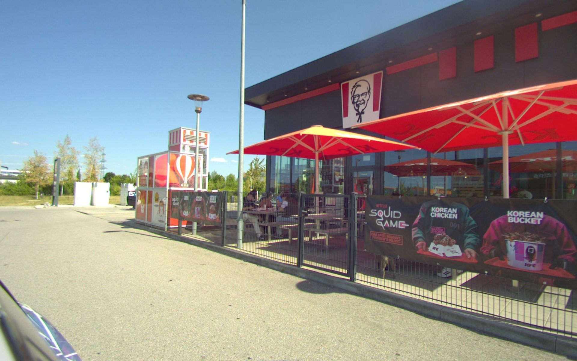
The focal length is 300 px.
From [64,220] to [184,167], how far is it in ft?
30.0

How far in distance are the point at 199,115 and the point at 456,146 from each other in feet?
23.5

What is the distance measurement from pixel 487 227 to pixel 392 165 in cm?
1099

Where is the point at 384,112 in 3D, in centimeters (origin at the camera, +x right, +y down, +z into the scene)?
(383, -248, 1141)

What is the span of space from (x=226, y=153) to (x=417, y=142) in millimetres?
5321

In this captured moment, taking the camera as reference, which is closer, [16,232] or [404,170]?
[16,232]

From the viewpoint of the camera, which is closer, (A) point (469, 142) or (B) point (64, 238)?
(A) point (469, 142)

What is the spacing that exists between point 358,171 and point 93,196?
28284 millimetres

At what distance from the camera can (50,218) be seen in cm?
1588

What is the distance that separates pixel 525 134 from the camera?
6.53 metres

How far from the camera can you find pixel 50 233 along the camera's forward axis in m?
9.83

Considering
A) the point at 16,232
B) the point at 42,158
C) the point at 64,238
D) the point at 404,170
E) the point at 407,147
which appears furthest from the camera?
the point at 42,158

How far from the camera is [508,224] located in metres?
3.05

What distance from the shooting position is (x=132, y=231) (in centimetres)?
1033

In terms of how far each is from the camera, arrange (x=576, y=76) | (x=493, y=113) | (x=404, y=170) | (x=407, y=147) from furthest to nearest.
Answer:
1. (x=404, y=170)
2. (x=407, y=147)
3. (x=493, y=113)
4. (x=576, y=76)

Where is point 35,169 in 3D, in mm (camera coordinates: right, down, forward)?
(-33357, -1305, 40286)

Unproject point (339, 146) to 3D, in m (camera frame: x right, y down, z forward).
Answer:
(1.78, -1.03, 9.63)

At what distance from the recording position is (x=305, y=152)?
10305 mm

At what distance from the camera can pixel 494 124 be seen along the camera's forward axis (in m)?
5.44

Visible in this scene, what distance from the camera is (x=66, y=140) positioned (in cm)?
4475

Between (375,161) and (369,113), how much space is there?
1.83 metres

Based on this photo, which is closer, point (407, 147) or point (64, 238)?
point (407, 147)

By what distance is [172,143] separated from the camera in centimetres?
1240
